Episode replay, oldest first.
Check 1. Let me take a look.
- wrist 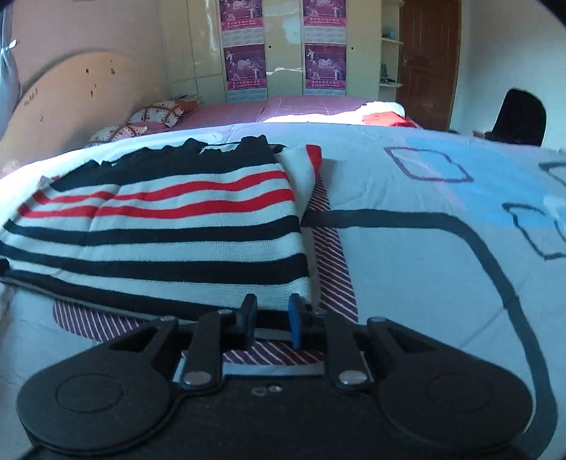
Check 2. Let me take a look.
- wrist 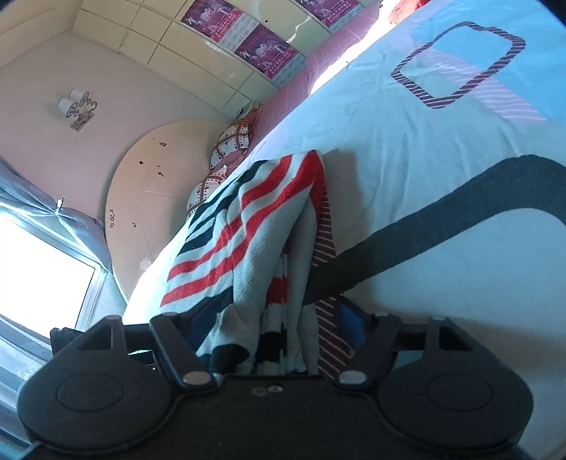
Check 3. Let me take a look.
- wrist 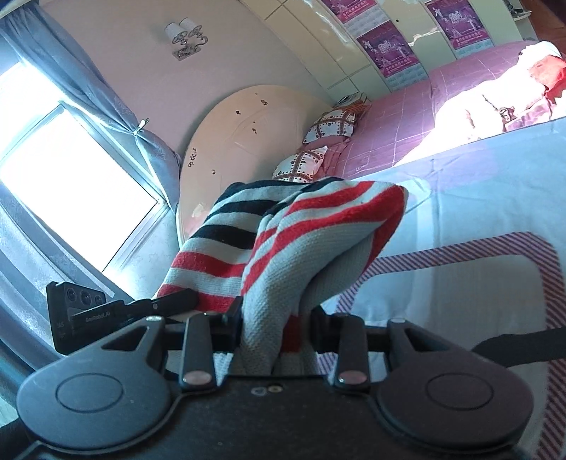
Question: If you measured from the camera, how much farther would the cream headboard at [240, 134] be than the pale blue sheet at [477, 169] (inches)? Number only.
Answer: 49.2

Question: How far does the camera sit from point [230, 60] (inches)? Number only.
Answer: 63.8

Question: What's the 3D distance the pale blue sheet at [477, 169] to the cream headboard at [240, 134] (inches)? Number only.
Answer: 57.4

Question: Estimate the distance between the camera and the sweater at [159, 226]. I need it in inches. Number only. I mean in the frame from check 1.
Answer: 8.5

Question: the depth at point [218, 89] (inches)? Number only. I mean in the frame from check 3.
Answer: 60.5

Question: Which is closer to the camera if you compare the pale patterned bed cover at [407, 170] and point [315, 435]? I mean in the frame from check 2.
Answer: point [315, 435]

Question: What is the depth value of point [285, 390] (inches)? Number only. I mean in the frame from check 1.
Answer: 2.1

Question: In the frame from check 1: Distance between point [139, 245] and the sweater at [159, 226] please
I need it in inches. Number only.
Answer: 1.0

